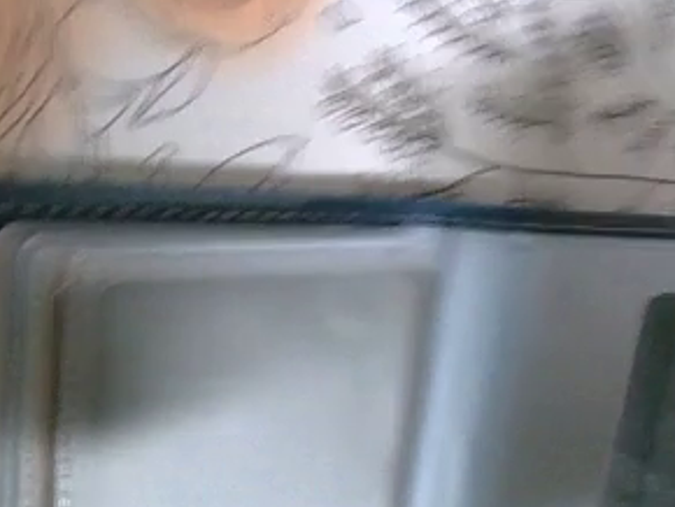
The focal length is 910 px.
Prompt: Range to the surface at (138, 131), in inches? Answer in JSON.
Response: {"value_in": 4.5}

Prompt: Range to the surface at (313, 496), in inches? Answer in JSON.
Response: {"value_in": 5.1}

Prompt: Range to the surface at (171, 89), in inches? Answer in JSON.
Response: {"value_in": 4.6}

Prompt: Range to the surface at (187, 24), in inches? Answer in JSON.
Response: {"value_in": 4.5}

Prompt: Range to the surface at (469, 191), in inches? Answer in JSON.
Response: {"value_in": 6.0}

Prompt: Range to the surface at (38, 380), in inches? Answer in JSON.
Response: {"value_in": 4.2}

